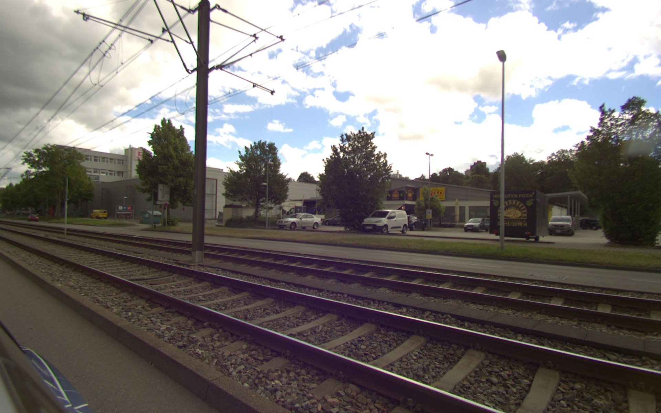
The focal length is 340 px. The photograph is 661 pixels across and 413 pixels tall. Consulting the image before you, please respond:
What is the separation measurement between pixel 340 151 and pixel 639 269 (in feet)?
63.8

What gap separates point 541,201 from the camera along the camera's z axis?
17798 millimetres

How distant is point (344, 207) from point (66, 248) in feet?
59.8

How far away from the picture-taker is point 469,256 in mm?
14500

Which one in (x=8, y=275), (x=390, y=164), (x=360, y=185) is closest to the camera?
(x=8, y=275)

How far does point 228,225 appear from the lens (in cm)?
3848

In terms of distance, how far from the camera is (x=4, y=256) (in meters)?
10.8

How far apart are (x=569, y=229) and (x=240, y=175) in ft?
103

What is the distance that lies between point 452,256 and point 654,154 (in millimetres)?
11368

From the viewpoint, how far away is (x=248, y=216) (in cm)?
4065

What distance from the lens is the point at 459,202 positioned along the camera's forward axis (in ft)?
160

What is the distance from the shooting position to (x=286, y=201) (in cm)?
4317

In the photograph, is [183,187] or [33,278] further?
[183,187]

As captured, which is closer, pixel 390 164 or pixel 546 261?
pixel 546 261

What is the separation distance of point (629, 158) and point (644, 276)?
12661 millimetres

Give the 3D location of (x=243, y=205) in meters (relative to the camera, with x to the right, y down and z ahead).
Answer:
(-10.33, -0.01, 43.61)

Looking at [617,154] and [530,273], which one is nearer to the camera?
[530,273]

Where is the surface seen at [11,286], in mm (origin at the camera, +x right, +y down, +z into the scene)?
(-6334, 1596, 6934)

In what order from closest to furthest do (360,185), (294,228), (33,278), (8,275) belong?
1. (33,278)
2. (8,275)
3. (360,185)
4. (294,228)

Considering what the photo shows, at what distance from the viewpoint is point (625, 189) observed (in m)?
16.0

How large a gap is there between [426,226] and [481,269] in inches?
1181

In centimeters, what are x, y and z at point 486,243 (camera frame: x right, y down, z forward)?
(889, 204, 1890)

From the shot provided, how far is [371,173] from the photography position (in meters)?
26.8
